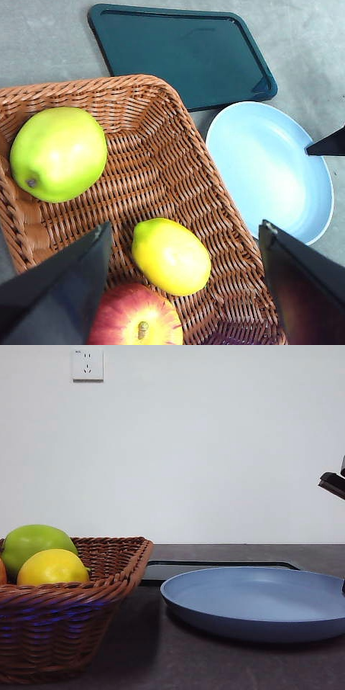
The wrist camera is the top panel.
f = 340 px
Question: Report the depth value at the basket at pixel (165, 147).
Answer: approximately 14.8 inches

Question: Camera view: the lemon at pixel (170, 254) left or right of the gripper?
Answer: left

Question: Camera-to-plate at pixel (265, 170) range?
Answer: approximately 18.7 inches

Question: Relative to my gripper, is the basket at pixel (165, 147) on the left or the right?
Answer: left

